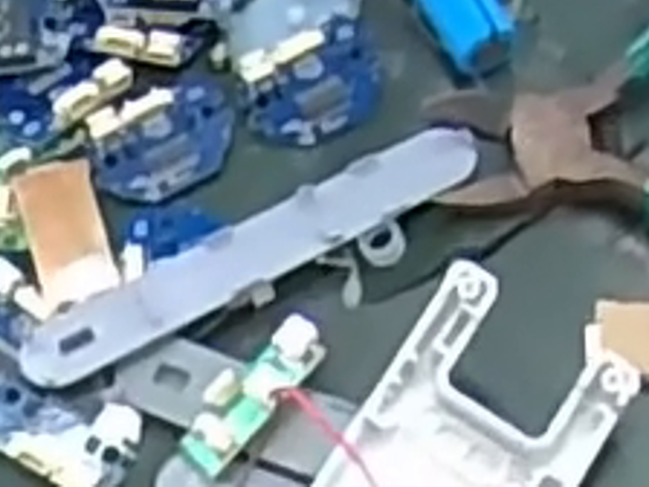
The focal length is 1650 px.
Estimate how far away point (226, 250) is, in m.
0.320
